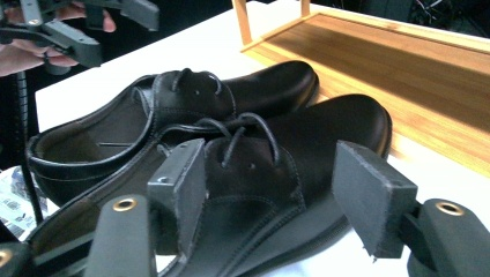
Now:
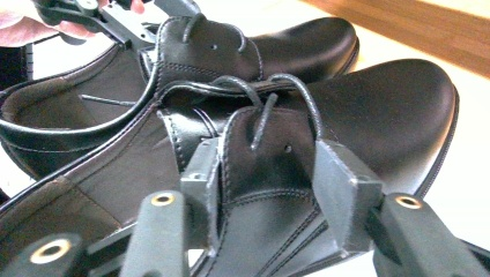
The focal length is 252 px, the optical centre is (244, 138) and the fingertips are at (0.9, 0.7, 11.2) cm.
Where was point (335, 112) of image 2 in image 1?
[291, 139]
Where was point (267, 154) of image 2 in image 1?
[235, 169]
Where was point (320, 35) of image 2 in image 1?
[284, 76]
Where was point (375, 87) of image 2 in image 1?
[325, 118]
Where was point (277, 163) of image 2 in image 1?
[243, 176]
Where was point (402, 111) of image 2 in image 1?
[343, 134]
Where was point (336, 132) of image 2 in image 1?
[292, 153]
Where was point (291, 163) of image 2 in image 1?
[254, 176]
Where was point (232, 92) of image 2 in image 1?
[210, 130]
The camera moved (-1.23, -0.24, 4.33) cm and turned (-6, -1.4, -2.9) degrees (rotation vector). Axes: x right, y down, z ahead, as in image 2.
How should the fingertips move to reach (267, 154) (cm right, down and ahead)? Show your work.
Match in image 1: (235, 169)
Lens distortion: small
Without the rotation = (235, 169) rotated by (6, 1.4, 2.9) degrees = (240, 142)
Parallax in x = 240 - 267 = -27 px
Pixels from centre = 240 - 244 = -4 px
Depth = (focal length · move right - pixels from centre · move ahead) / parallax = (252 · (-1.23) - (-4) · 4.33) / (-27) = (-309.96 - (-17.32)) / (-27) = -292.64 / (-27) = 10.8 cm
Right of the camera = (x - centre x) · depth / focal length = (267 - 244) · 10.8 / 252 = 1.0 cm
Down from the camera = (y - centre y) · depth / focal length = (154 - 138) · 10.8 / 252 = 0.7 cm
From the fingertips = (right, down, depth) - fingertips = (1.0, 0.7, 10.8) - (0.9, 0.7, 11.2) = (0.1, 0.0, -0.4) cm
Would the fingertips close on that exact spot? yes
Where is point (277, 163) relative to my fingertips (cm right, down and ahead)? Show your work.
Match in image 1: (243, 176)
Lens distortion: small
Without the rotation = (243, 176) rotated by (6, 1.4, 2.9) degrees = (248, 149)
Parallax in x = 248 - 277 = -29 px
Pixels from centre = 248 - 244 = 4 px
Depth = (focal length · move right - pixels from centre · move ahead) / parallax = (252 · (-1.23) - 4 · 4.33) / (-29) = (-309.96 - 17.32) / (-29) = -327.28 / (-29) = 11.3 cm
Right of the camera = (x - centre x) · depth / focal length = (277 - 244) · 11.3 / 252 = 1.5 cm
Down from the camera = (y - centre y) · depth / focal length = (163 - 138) · 11.3 / 252 = 1.1 cm
From the fingertips = (right, down, depth) - fingertips = (1.5, 1.1, 11.3) - (0.9, 0.7, 11.2) = (0.6, 0.4, 0.1) cm
Would the fingertips close on that exact spot? yes
